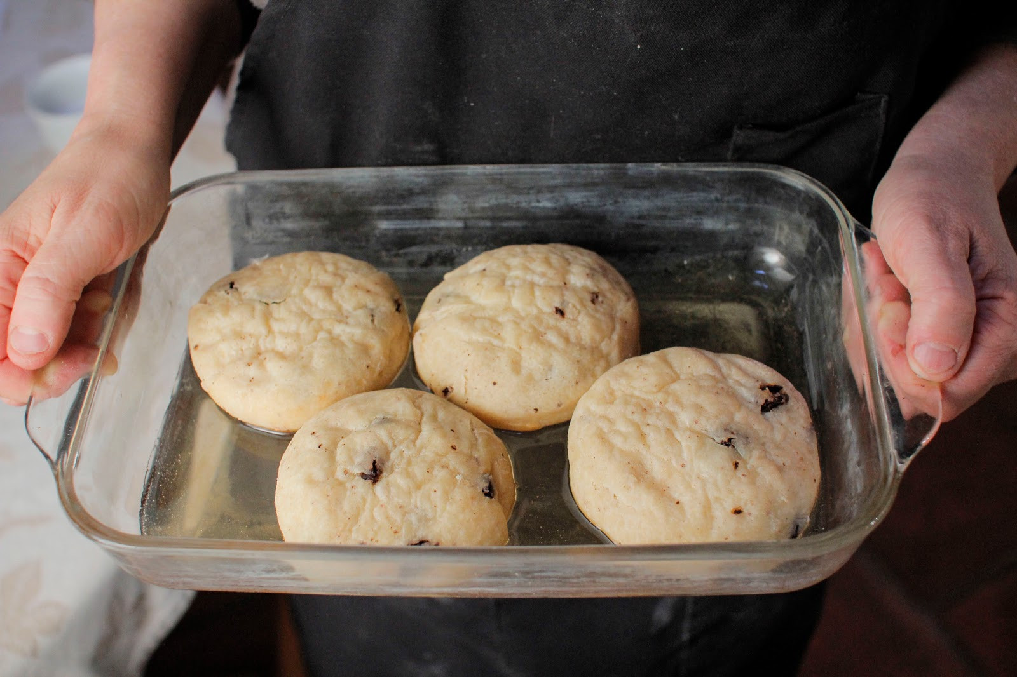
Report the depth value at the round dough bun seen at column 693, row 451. 48.2 cm or so.
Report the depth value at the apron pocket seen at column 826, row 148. 56.2 cm or so.
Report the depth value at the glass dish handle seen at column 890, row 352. 48.9 cm or so.
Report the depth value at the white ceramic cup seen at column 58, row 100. 74.6 cm or so.
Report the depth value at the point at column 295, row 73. 56.4 cm or so.
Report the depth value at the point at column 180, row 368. 55.9 cm or so.
